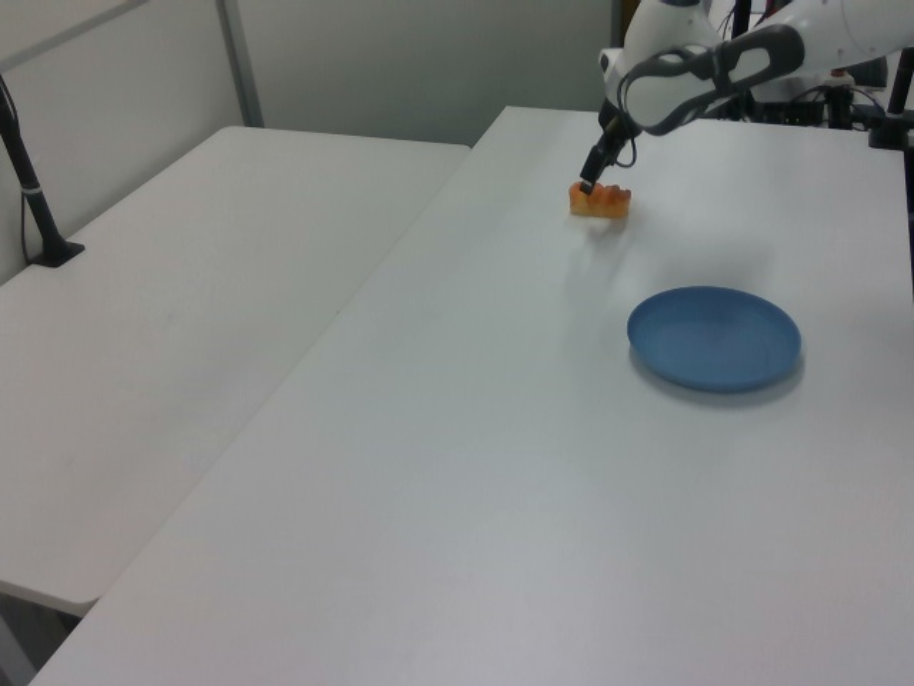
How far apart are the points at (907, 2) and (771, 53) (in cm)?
15.0
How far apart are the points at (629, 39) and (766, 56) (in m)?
0.260
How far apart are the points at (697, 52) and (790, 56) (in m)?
0.180
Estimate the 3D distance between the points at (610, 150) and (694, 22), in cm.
24.9
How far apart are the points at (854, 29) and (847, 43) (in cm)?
2.1
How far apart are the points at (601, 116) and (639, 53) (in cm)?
14.1
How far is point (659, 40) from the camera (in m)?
1.212
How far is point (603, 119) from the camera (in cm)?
136.0
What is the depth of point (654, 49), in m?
1.223
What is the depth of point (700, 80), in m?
1.103
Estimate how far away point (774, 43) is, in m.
1.025
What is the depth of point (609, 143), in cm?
137.7
